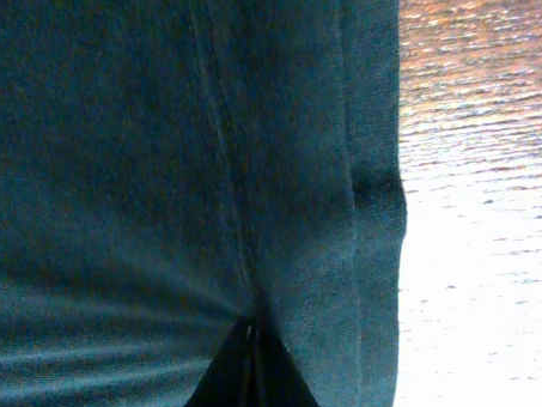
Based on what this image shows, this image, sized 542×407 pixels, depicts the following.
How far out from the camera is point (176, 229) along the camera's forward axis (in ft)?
0.281

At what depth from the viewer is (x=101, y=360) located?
10.0 centimetres

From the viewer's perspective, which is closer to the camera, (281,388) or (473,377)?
(281,388)

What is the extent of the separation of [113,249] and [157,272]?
0.011 m

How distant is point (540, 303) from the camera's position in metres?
0.092

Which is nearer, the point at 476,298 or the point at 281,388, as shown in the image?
the point at 281,388

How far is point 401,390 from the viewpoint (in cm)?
10.3

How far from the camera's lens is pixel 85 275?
0.295 feet

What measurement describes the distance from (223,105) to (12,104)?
0.139ft

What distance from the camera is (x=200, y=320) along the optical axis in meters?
0.094

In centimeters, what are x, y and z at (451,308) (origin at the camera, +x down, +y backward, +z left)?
(2.5, -9.2, -4.2)

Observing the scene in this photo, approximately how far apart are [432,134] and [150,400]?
10.0cm

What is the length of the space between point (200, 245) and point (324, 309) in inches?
1.30

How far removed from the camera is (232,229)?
0.086 metres

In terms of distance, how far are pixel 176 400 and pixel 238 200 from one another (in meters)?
0.064

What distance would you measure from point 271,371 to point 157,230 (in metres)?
0.039

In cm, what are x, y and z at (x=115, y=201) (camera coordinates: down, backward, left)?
(0.0, -8.3, 3.4)

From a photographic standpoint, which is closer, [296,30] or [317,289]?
[296,30]

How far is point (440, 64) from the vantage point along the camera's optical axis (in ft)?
0.230

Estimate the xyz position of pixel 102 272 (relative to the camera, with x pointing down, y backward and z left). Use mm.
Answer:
(16, -89, 40)

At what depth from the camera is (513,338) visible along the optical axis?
96 mm
